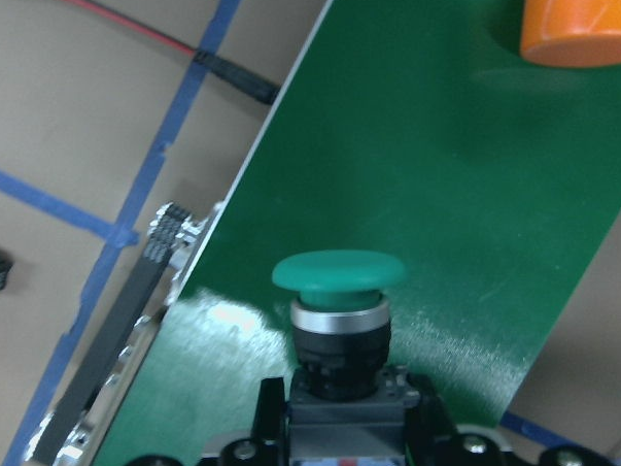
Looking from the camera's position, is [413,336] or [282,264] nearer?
[282,264]

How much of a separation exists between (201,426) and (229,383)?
22 mm

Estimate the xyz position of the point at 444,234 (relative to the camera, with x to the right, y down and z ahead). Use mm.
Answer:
(56, 1, 199)

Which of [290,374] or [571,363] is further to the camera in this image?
[571,363]

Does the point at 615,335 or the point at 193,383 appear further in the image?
the point at 615,335

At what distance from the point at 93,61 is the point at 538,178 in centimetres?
22.5

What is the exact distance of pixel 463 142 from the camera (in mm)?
195

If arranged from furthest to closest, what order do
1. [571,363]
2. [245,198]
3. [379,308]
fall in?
[571,363] > [245,198] > [379,308]

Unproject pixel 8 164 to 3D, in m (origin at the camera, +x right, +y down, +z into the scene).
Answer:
(-0.161, -0.036, 0.252)

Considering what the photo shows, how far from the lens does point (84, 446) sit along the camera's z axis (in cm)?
20.4

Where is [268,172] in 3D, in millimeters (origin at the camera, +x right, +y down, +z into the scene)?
(-17, -24, 191)

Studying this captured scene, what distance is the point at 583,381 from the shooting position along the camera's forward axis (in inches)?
11.55

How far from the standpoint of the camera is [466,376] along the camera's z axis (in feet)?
0.676

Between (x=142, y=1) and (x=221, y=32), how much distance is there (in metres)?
0.043

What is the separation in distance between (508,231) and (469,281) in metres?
0.027

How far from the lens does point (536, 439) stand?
29.5 centimetres

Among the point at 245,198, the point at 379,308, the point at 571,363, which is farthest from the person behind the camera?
the point at 571,363

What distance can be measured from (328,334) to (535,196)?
116mm

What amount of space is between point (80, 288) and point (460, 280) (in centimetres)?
20.0

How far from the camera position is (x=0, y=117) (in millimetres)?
249

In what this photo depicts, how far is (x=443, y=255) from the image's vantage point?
200 mm

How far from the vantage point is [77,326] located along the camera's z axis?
266 millimetres

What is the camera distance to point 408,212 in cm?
19.7
